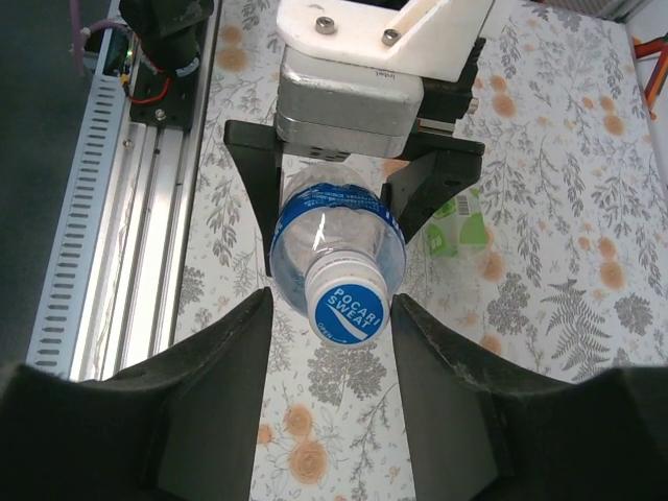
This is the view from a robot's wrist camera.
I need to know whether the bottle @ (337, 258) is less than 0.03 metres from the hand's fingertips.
yes

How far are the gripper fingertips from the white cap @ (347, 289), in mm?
11 millimetres

